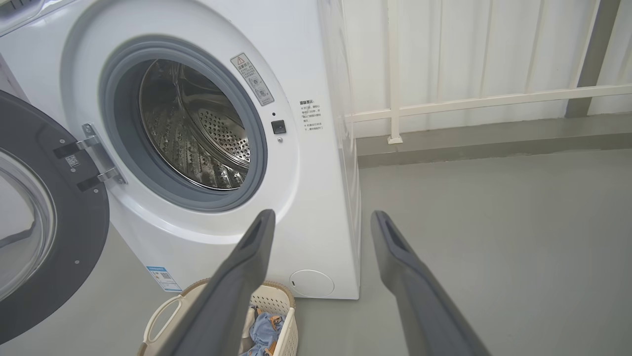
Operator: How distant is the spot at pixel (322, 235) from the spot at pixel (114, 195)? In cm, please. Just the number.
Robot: 45.6
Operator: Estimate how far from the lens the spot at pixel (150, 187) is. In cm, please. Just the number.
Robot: 49.5
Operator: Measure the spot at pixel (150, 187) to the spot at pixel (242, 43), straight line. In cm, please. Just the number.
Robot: 35.7
